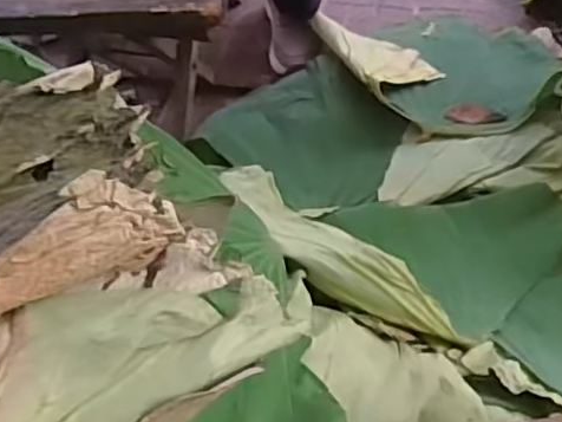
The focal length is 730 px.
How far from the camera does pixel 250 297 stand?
1.597 feet

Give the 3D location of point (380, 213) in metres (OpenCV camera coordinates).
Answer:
(0.118, 0.003, 0.853)

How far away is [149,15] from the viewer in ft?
2.56

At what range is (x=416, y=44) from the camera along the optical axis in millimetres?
1130

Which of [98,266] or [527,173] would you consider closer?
[98,266]

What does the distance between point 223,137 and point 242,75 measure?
0.18 metres

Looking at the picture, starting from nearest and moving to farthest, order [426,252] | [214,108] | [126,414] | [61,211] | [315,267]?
[126,414] → [61,211] → [315,267] → [426,252] → [214,108]

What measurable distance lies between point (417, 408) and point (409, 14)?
81.1 cm

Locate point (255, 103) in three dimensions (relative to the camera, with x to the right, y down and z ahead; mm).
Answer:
(-37, -160, 1085)

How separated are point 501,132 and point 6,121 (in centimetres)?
64.2

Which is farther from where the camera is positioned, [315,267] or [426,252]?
[426,252]

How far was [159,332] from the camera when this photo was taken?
46.1 cm

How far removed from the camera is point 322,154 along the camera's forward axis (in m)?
0.98

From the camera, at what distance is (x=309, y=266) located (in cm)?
67.1

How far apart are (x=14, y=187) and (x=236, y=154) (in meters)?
0.48

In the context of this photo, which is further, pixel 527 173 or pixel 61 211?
pixel 527 173

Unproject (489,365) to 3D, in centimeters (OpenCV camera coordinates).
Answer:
(20.1, 14.9, 69.3)

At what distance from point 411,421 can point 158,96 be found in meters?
0.70

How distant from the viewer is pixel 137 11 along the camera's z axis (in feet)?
2.53

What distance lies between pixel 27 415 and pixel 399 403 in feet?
1.08

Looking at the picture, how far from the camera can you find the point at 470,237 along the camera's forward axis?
0.85m

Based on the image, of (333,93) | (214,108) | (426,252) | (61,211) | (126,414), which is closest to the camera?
(126,414)

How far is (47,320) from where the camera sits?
464 millimetres
